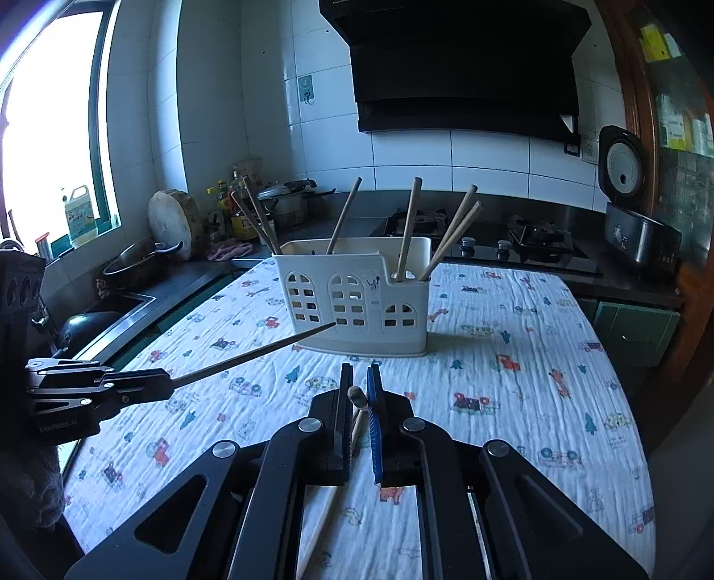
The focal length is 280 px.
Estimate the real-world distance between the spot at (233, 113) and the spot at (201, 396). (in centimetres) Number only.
134.1

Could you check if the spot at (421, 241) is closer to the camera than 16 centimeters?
No

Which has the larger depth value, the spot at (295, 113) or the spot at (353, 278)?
spot at (295, 113)

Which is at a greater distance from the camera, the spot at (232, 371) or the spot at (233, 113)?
spot at (233, 113)

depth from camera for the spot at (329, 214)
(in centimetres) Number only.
122.9

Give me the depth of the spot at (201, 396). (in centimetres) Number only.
31.7

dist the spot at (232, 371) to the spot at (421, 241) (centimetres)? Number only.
31.7

